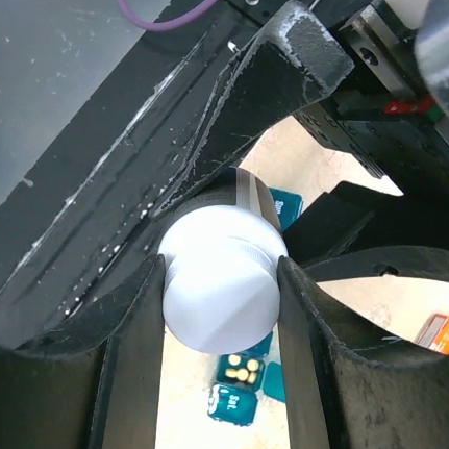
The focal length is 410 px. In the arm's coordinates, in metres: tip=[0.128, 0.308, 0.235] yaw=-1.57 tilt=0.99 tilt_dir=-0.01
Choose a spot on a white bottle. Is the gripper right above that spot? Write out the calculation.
White bottle: pixel (222, 247)
Spot straight below the gripper: (223, 266)
Gap right in the picture ≈ 0.000 m
Gap up in the picture ≈ 0.006 m
Picture right, in the arm's axes = (cos(yaw), sin(yaw)) = (cos(-1.57), sin(-1.57)) = (0.001, -1.000)
Picture up, in the arm's axes = (-sin(yaw), cos(yaw)) = (1.000, 0.001)
Move = gap right × picture right + gap up × picture up = 0.000 × (0.001, -1.000) + 0.006 × (1.000, 0.001) = (0.006, 0.000) m
Target = tip + move = (0.128, 0.308) + (0.006, 0.000) = (0.134, 0.308) m
Length of the move = √(0.006² + 0.000²) = 0.006 m
Lined up (within 0.02 m)? 0.006 < 0.02, so yes
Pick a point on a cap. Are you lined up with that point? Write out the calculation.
Cap: pixel (222, 289)
Spot straight below the gripper: (223, 266)
Gap right in the picture ≈ 0.000 m
Gap up in the picture ≈ -0.007 m
Picture right, in the arm's axes = (cos(yaw), sin(yaw)) = (cos(-1.57), sin(-1.57)) = (0.001, -1.000)
Picture up, in the arm's axes = (-sin(yaw), cos(yaw)) = (1.000, 0.001)
Move = gap right × picture right + gap up × picture up = 0.000 × (0.001, -1.000) + (-0.007) × (1.000, 0.001) = (-0.007, 0.000) m
Target = tip + move = (0.128, 0.308) + (-0.007, 0.000) = (0.121, 0.308) m
Length of the move = √((-0.007)² + 0.000²) = 0.007 m
Lined up (within 0.02 m)? 0.007 < 0.02, so yes
